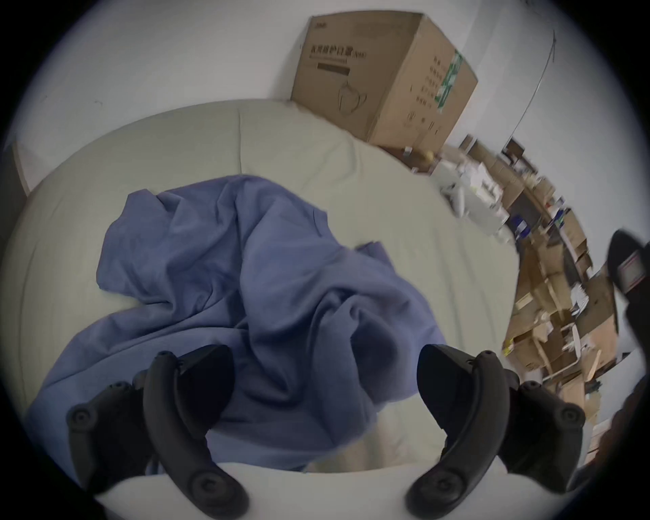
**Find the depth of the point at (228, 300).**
Somewhere near 13.9 centimetres.

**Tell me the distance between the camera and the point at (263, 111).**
The camera is 50.1 centimetres from the point at (263, 111).

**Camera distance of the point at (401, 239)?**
Depth: 27.7 centimetres.

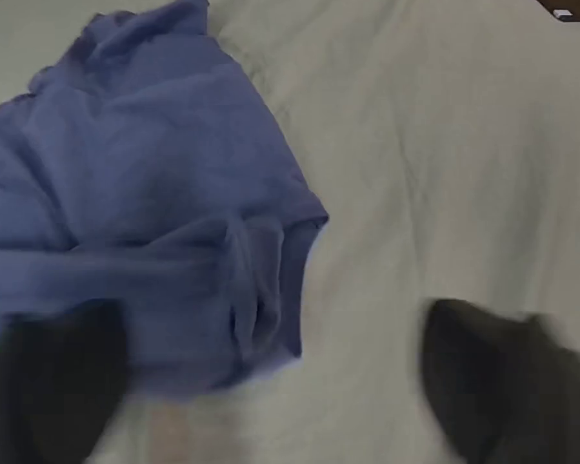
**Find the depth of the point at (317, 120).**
Somewhere near 26.4 centimetres.

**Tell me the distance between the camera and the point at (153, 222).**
The camera is 22.7 centimetres from the point at (153, 222).

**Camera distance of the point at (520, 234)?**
Depth: 22.2 centimetres.

